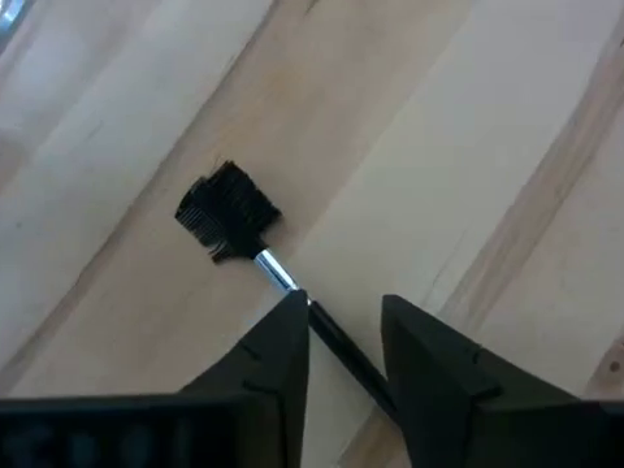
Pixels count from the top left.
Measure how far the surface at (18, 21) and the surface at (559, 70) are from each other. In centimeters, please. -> 18 cm
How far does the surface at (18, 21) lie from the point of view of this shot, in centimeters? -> 14 cm
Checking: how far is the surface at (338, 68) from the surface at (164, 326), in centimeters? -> 10 cm
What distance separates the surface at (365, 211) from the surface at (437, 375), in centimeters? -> 7 cm
